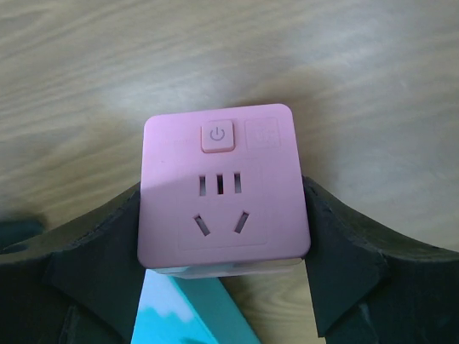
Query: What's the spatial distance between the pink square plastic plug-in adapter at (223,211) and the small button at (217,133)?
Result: 3 centimeters
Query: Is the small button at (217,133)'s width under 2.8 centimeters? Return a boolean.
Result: true
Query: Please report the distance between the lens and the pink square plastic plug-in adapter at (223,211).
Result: 12 centimeters
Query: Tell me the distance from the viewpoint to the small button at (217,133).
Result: 13 centimeters
